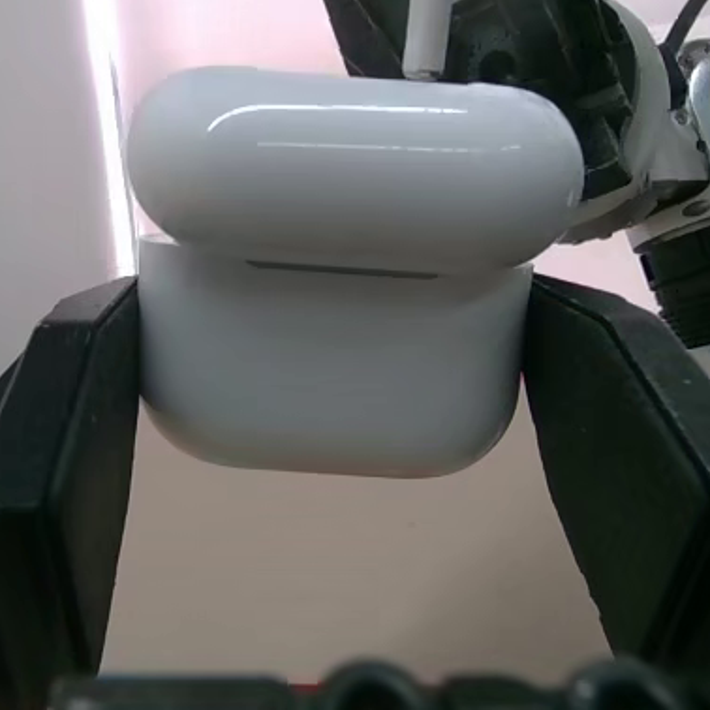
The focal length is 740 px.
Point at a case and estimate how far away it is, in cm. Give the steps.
Position in the image: (344, 290)
Edge pixels: (140, 261), (528, 289)
Size in pixels = √((528 - 140)² + (289 - 261)²) = 389 px
True size ≈ 4.7 cm
Depth = focal length · true size / size in pixels = 740 · 4.7 / 389 = 8.9 cm
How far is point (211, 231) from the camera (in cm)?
8.0
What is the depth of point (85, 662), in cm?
6.9
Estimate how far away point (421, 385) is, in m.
0.09
